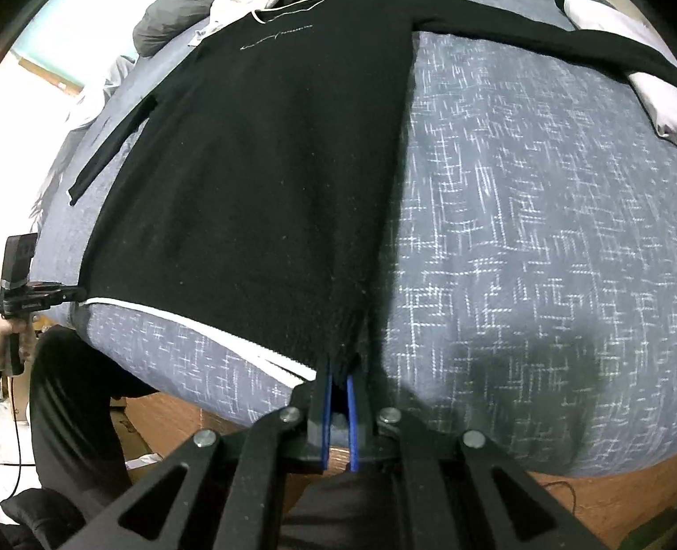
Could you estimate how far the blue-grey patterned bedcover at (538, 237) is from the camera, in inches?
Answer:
4.5 inches.
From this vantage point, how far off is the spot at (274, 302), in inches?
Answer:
That's 6.0 inches.
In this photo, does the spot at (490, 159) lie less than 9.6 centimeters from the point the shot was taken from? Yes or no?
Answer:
No.
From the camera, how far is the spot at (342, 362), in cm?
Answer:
The depth is 11.2 centimeters.
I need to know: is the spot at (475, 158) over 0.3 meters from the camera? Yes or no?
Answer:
No.
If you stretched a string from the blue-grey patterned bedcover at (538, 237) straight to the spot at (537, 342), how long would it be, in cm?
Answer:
Close to 5.4 centimeters.
